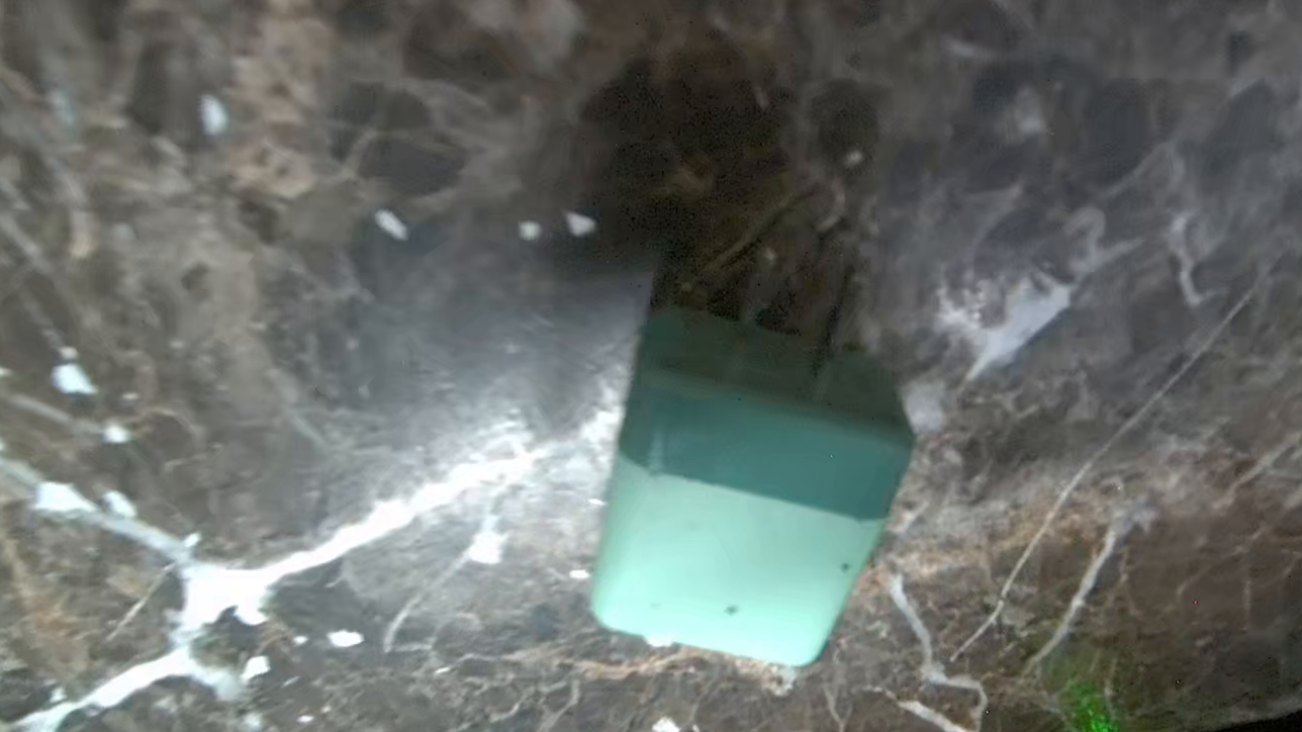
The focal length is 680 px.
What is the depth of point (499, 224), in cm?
10.7
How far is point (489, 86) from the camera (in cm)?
9.8
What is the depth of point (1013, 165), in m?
0.102
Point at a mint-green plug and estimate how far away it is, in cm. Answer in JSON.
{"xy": [744, 500], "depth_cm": 9.8}
